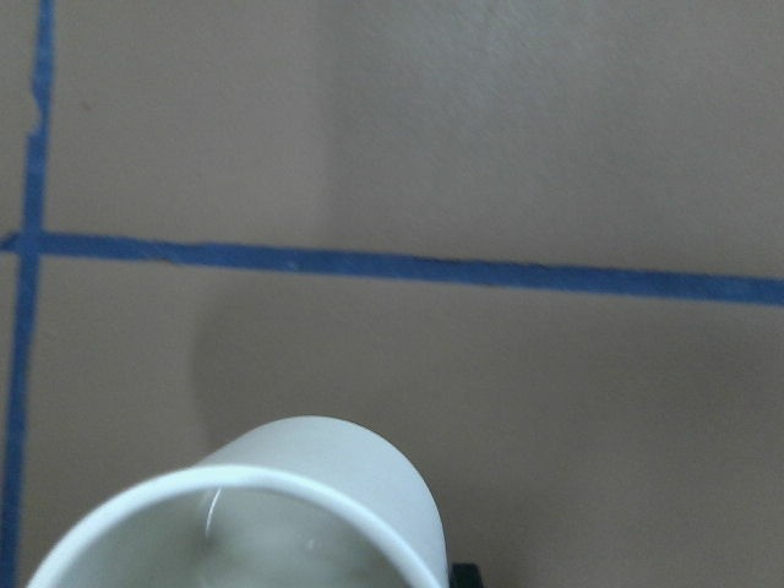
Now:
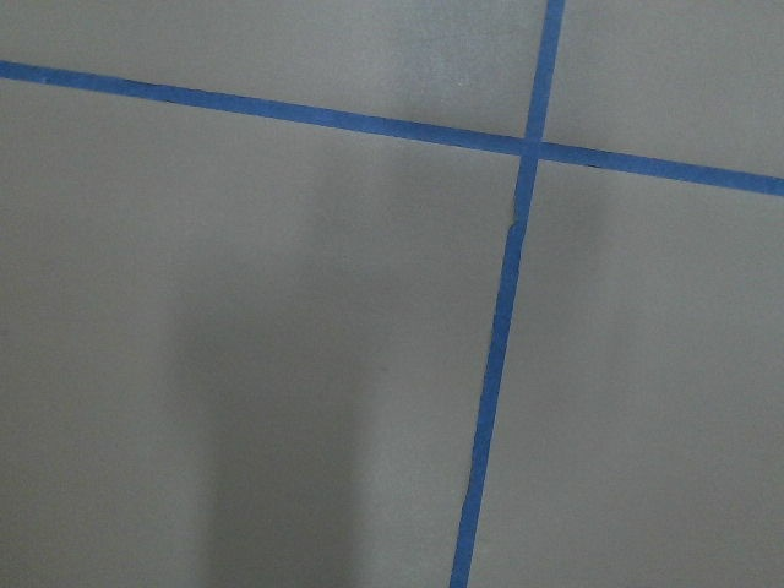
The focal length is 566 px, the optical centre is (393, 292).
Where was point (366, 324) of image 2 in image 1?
out of view
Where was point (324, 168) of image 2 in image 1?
[735, 365]
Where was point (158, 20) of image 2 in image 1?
[454, 163]
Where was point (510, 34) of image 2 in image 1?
out of view
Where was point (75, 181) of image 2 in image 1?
[349, 412]
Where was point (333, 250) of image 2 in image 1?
[764, 492]
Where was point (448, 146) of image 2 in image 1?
out of view
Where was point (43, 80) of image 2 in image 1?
[289, 265]
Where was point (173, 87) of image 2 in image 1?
[486, 261]
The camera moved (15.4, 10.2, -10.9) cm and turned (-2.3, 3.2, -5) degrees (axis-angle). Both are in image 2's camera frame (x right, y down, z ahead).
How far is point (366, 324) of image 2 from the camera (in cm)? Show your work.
Same point in image 1: out of view, so can't triangulate
Estimated depth ≈ 32.9 cm
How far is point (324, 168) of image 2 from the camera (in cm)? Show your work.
Same point in image 1: (735, 365)
Lens distortion: small
Without the rotation = (735, 365) rotated by (2.3, -3.2, 5) degrees = (685, 367)
Parallax in x = 685 - 324 = 361 px
Pixels from centre = 685 - 393 = 292 px
Depth = (focal length · move right - pixels from centre · move ahead) / parallax = (566 · 15.4 - 292 · (-10.9)) / 361 = (8716.4 - (-3182.8)) / 361 = 11899.2 / 361 = 33.0 cm
